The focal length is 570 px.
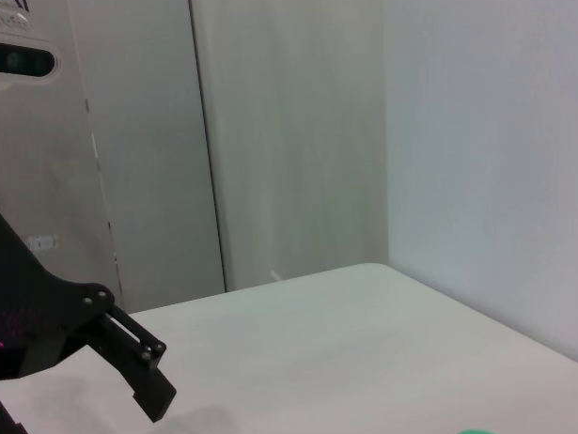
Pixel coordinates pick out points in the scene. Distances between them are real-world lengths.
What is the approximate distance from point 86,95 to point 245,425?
1.810 metres

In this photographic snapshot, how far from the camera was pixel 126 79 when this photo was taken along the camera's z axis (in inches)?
81.68

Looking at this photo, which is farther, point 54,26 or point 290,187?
point 54,26

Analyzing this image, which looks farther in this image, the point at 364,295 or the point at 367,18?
the point at 367,18

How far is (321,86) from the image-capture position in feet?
4.078

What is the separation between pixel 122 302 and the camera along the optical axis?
2211mm

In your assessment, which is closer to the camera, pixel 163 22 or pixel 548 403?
pixel 548 403

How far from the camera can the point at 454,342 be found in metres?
0.566

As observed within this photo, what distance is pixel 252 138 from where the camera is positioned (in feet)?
5.658

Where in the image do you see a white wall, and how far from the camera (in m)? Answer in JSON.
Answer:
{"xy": [487, 134], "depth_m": 0.587}

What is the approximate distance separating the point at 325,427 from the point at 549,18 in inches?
15.49

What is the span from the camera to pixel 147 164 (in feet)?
7.070

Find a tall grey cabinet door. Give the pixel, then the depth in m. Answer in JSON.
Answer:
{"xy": [140, 152], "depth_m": 2.138}

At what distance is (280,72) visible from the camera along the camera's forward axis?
4.750 ft

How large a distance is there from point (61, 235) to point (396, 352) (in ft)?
5.811

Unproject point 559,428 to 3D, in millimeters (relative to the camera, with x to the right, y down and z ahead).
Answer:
(203, 159, 427)

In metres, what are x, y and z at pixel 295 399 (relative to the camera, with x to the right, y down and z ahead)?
(0.006, 0.155, 0.484)

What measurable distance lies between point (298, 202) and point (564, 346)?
97.2 centimetres

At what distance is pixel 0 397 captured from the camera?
0.511m
